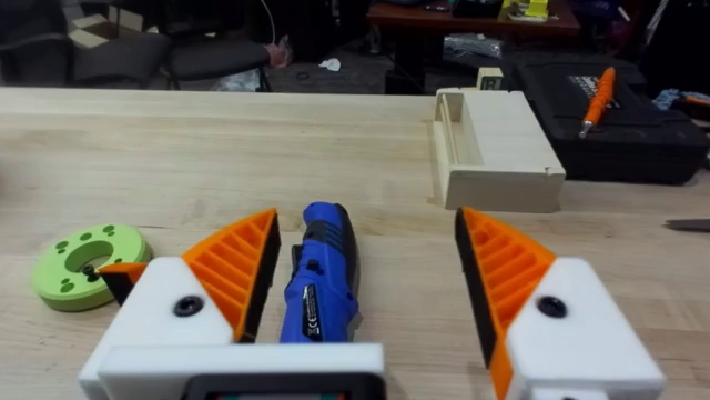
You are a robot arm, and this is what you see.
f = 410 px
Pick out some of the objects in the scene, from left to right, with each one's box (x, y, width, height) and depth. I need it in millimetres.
1. black office chair: [0, 0, 171, 88]; 1455 mm
2. brown wooden desk: [0, 88, 710, 312]; 492 mm
3. green plastic ring: [31, 224, 121, 87]; 337 mm
4. cardboard box: [69, 7, 74, 41]; 3114 mm
5. black office chair: [156, 0, 116, 91]; 2078 mm
6. blue cordless screwdriver: [280, 202, 78, 141]; 291 mm
7. brown wooden desk: [367, 0, 213, 94]; 1347 mm
8. small wooden block: [433, 89, 133, 123]; 425 mm
9. small wooden block: [477, 68, 27, 22]; 567 mm
10. black tool case: [506, 53, 204, 131]; 424 mm
11. orange screwdriver: [579, 68, 37, 71]; 455 mm

